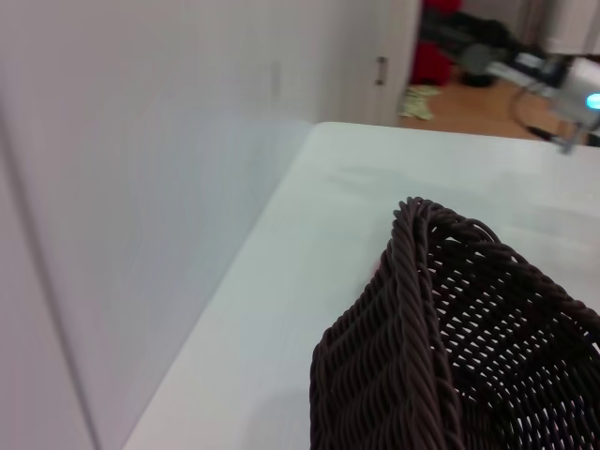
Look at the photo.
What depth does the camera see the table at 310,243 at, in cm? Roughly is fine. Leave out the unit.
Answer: 64
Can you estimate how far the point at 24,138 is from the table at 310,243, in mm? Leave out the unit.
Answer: 397
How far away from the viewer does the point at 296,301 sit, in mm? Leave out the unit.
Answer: 559
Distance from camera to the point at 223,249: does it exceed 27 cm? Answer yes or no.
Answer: Yes.
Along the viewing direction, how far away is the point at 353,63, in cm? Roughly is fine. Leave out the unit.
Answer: 104
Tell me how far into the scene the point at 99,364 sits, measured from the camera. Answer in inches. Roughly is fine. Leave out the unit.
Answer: 15
